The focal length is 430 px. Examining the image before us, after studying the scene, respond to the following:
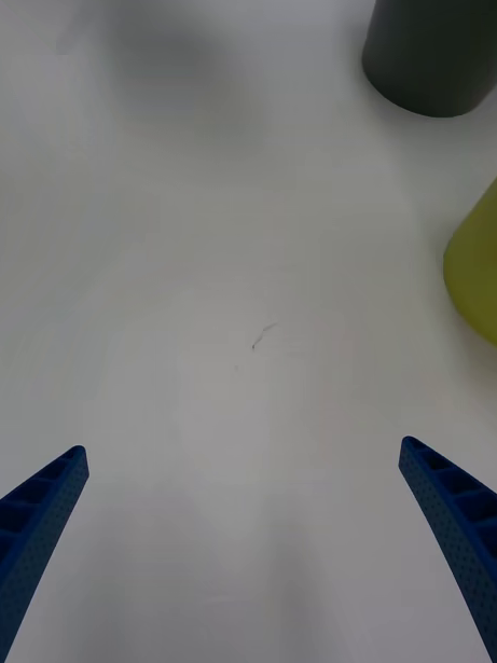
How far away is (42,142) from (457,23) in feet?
1.327

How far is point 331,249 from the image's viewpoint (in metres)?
0.398

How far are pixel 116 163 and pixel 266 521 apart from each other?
1.126ft

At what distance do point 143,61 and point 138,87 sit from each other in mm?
41

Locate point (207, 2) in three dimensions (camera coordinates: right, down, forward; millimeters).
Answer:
(-50, -398, 508)

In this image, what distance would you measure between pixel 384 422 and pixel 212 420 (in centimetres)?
13.8

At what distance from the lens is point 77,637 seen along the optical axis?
0.844ft

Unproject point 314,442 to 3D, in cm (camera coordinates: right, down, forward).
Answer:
(5.0, 8.5, 32.5)

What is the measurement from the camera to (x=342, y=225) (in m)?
0.412

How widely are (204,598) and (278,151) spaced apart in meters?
0.401

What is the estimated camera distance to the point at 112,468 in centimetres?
29.7

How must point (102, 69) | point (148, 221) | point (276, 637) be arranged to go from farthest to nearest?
point (102, 69), point (148, 221), point (276, 637)

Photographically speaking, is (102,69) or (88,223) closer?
(88,223)

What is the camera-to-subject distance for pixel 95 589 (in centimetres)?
26.9

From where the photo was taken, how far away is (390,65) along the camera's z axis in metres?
0.460

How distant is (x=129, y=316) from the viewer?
344mm

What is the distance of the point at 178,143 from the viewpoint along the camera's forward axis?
42.4cm

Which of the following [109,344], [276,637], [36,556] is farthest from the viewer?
[109,344]

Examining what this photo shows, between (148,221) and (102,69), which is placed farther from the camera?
(102,69)

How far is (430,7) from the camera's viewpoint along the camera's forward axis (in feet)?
1.280

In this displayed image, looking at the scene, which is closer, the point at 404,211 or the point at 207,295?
the point at 207,295

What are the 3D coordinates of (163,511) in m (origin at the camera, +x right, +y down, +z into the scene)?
(-0.059, 0.125, 0.292)

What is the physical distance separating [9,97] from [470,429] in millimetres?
533
